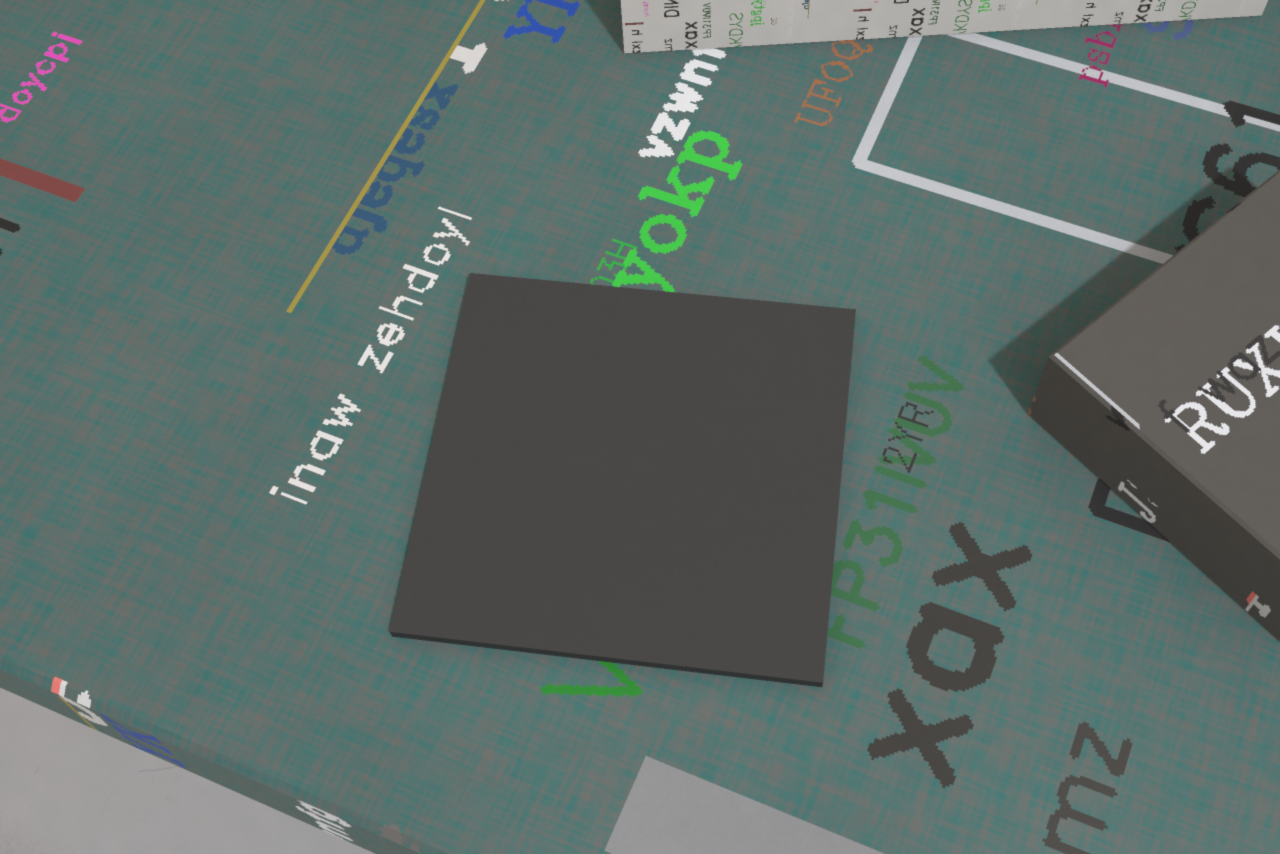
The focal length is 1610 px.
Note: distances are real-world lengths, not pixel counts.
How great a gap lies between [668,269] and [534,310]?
35 mm

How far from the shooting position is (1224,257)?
363 millimetres

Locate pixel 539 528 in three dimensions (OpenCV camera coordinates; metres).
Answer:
(-0.023, 0.023, 0.364)

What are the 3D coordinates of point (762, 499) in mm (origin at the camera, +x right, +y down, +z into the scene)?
(28, 16, 366)

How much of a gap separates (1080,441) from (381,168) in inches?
7.46

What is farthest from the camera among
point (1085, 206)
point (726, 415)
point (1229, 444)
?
point (1085, 206)

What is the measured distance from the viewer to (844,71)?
428mm

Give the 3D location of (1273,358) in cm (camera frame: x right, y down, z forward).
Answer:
(13.8, -1.5, 35.0)

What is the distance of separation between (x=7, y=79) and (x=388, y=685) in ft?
0.69

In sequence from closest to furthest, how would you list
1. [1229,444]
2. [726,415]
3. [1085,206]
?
[1229,444], [726,415], [1085,206]

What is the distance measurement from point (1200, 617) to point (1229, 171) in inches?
4.86

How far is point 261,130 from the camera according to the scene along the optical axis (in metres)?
0.43

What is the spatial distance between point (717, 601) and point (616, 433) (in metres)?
0.05

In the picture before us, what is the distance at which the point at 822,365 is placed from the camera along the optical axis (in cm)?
38.2

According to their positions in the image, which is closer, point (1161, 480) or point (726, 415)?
point (1161, 480)

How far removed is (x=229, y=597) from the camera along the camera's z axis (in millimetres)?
363

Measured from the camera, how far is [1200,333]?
0.35 m

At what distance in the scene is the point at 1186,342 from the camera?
353 mm

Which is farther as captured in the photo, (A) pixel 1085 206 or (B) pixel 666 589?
(A) pixel 1085 206

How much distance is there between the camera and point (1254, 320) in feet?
1.16

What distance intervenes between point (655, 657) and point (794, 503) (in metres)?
0.05

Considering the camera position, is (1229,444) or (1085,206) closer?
(1229,444)

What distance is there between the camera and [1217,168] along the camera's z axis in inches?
16.08
